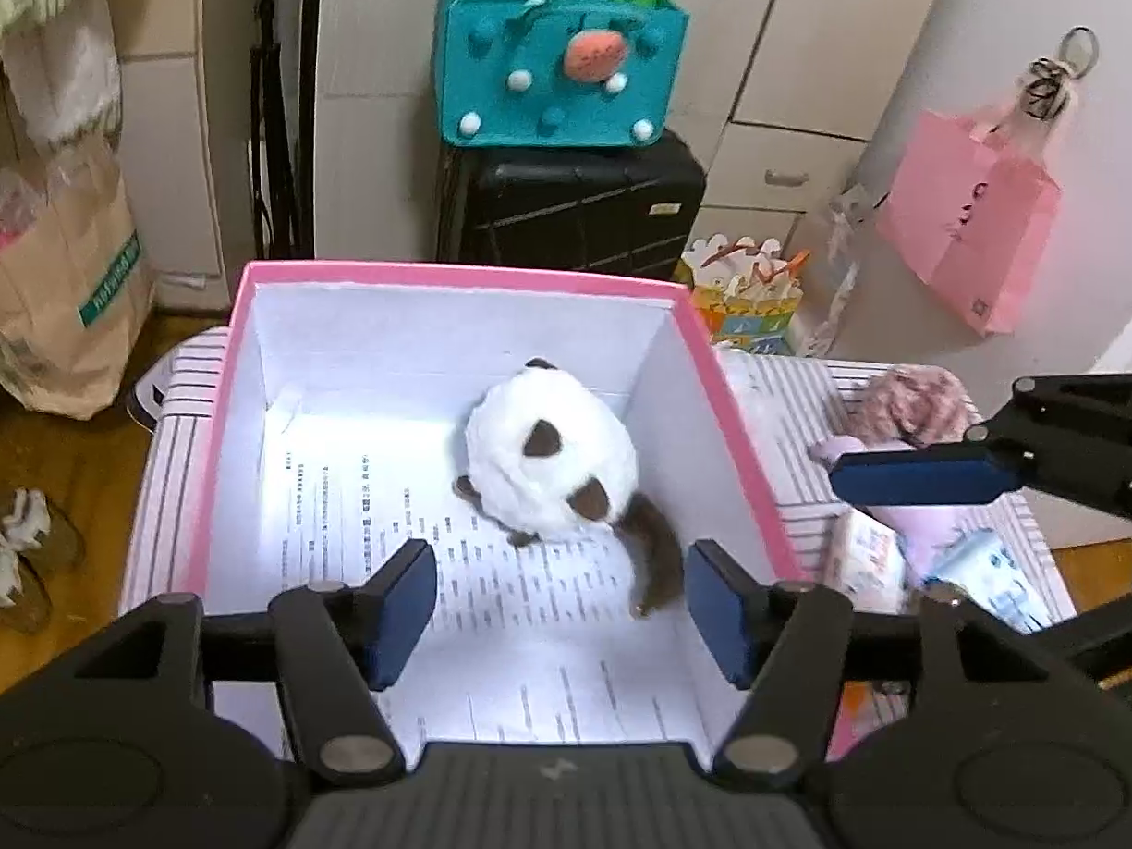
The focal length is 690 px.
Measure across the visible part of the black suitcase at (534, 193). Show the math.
Real span ≈ 35.7 cm
Endpoints: (440, 186), (699, 207)
Span in the image = √((699 - 440)² + (207 - 186)²) = 260 px
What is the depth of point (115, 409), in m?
1.035
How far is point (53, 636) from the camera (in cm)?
77.5
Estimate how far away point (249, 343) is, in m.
0.274
